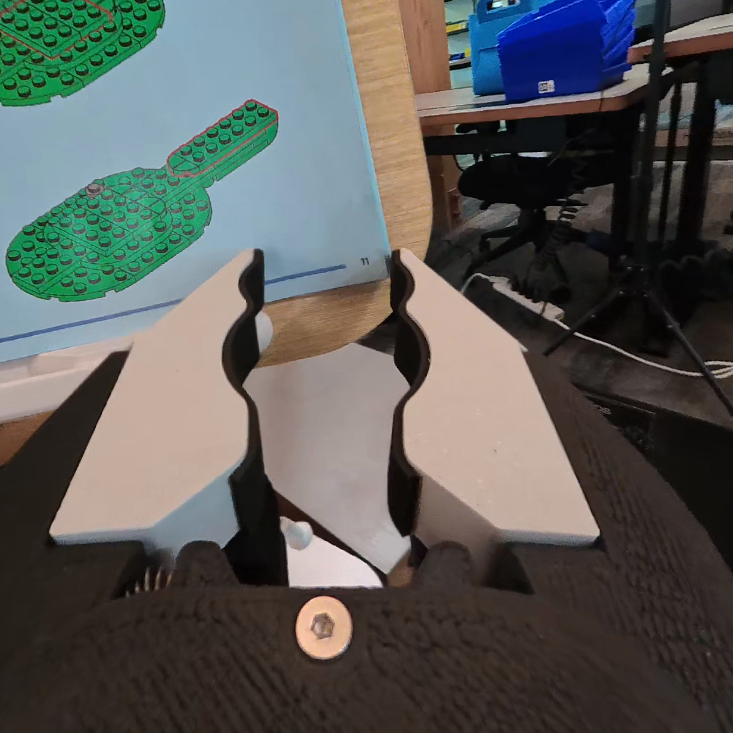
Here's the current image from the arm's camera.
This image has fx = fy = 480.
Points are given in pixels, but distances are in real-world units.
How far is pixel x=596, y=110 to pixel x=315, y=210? 128.4 cm
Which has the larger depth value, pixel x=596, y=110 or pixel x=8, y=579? pixel x=596, y=110
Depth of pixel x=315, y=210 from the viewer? 14.0 cm
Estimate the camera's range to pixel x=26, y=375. 14.4 cm
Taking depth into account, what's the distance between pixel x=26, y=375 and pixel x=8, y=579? 10.8 cm
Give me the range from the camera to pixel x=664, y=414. 24.7 cm
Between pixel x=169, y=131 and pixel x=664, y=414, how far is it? 24.8 cm
